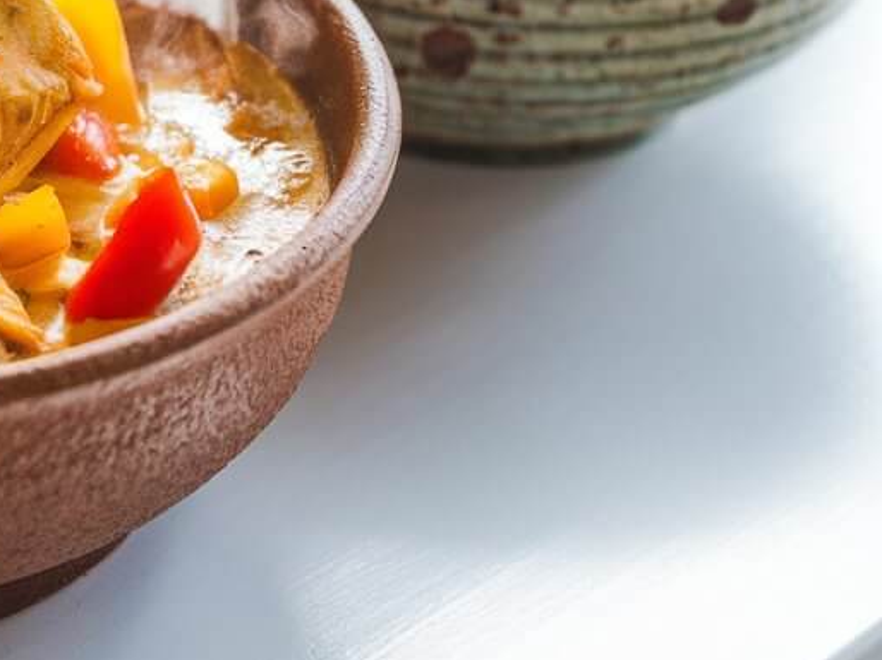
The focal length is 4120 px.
### Is point (x=484, y=141) nearer to the camera than the red bell pepper slice @ (x=141, y=254), or the other way round?
The red bell pepper slice @ (x=141, y=254), I think.

### Point (x=157, y=9) to the red bell pepper slice @ (x=141, y=254), how far?
I get 10.1 cm.

### Depth of point (x=157, y=9) from the viewer?
Depth: 72.9 cm.

### what depth is point (x=199, y=570) at
I'd say 67.7 cm.

### Has point (x=491, y=451) got more than 40 cm of space between it and the camera? Answer yes or no.
Yes

### Between point (x=484, y=141) and point (x=491, y=451), how far is it?
Roughly 8.3 cm.

